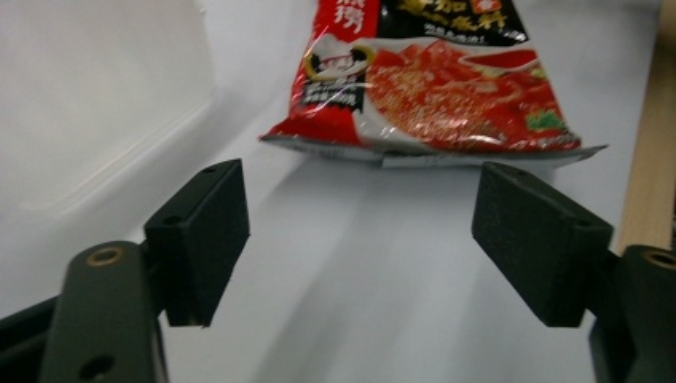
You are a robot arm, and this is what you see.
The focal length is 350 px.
Please tell me the depth of the point at (386, 115) as seen from the camera.
16 centimeters
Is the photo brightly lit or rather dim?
The photo is rather dim, with soft shadows.
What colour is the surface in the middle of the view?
The surface is a plain whitish grey.
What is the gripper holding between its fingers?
The gripper isn't holding anything; its fingers are open and the gap between them is empty.
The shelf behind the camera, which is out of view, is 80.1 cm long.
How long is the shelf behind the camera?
The shelf is 80.1 cm long.
